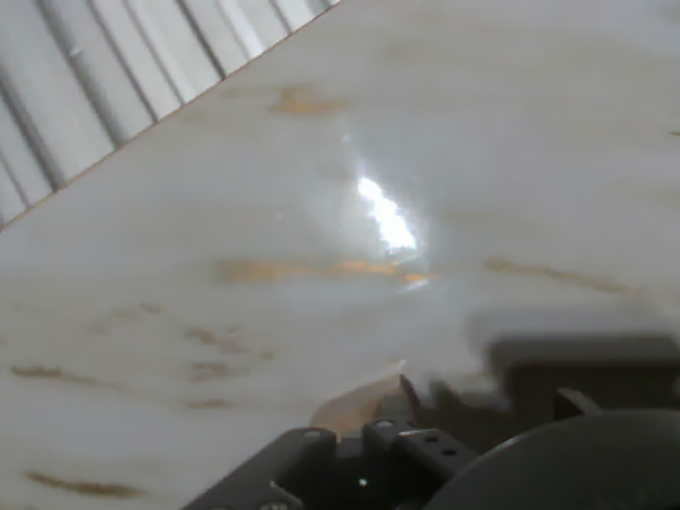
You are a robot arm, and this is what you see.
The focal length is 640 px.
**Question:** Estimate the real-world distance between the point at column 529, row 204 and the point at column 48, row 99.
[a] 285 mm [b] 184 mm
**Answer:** [a]

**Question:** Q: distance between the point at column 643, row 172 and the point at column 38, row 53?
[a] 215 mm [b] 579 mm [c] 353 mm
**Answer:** [c]

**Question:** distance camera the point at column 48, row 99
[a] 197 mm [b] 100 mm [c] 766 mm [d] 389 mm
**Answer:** [d]

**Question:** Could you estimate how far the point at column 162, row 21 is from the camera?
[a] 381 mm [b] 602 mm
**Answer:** [a]

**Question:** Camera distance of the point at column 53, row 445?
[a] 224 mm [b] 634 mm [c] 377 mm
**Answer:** [c]

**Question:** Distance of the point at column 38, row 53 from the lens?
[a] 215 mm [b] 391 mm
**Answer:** [b]

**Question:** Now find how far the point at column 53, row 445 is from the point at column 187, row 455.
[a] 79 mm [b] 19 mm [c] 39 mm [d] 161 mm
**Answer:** [a]

